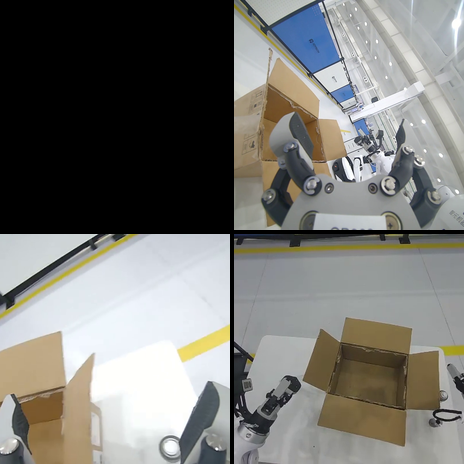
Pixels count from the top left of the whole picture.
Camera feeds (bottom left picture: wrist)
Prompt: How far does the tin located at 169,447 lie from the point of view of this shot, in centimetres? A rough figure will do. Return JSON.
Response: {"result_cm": 35}

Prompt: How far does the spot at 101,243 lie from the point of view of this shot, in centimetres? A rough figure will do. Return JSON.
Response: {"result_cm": 222}

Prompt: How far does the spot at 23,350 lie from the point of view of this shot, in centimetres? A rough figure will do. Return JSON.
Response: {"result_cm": 41}

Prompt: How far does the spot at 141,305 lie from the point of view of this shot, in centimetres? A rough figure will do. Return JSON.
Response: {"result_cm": 144}

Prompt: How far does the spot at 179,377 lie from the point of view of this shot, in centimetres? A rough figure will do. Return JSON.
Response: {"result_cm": 44}

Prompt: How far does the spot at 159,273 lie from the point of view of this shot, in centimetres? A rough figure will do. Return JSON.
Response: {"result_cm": 158}

